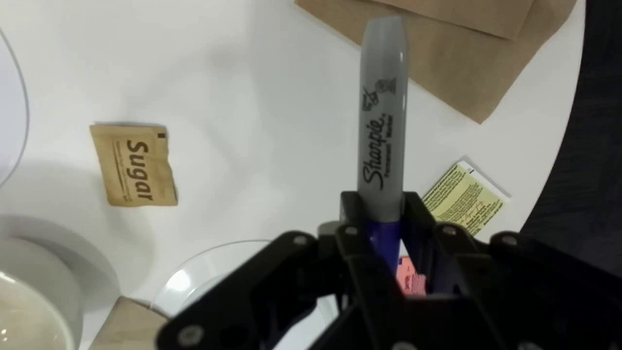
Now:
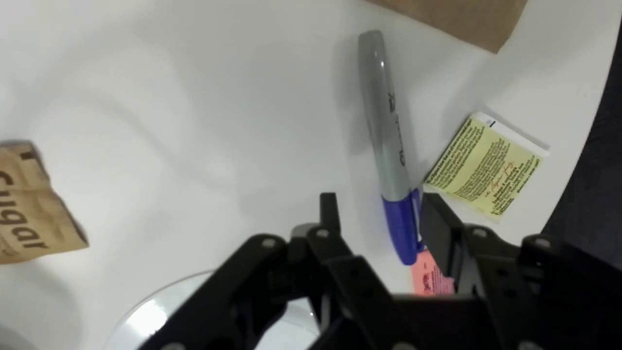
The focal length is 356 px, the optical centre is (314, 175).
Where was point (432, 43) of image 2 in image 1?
[437, 109]
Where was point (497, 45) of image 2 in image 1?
[482, 118]
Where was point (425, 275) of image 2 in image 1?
[407, 276]
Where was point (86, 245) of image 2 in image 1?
[176, 203]
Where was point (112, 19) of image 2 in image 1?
[241, 62]
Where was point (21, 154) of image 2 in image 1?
[158, 134]
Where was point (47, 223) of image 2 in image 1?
[158, 183]
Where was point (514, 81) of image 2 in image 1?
[491, 144]
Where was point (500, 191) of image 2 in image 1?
[471, 221]
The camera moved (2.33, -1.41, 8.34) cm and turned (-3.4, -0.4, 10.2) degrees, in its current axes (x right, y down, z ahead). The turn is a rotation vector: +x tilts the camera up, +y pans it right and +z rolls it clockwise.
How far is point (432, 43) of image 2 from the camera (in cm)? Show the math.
Match in image 1: (437, 109)
Lens distortion: small
Without the rotation = (437, 109) rotated by (3.4, 0.4, -10.2) degrees = (426, 65)
Shift in y = 65 - 43 = 22 px
Pixels from centre = 65 - 175 = -110 px
Depth = (focal length · move down - pixels from centre · move ahead) / shift = (356 · (-1.41) - (-110) · 8.34) / 22 = (-501.96 - (-917.4)) / 22 = 415.44 / 22 = 18.9 cm
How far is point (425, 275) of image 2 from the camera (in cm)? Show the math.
Match in image 1: (407, 276)
Lens distortion: small
Without the rotation = (407, 276) rotated by (3.4, 0.4, -10.2) degrees = (423, 236)
Shift in y = 236 - 275 = -39 px
Pixels from centre = 236 - 175 = 61 px
Depth = (focal length · move down - pixels from centre · move ahead) / shift = (356 · (-1.41) - 61 · 8.34) / (-39) = (-501.96 - 508.74) / (-39) = -1010.7 / (-39) = 25.9 cm
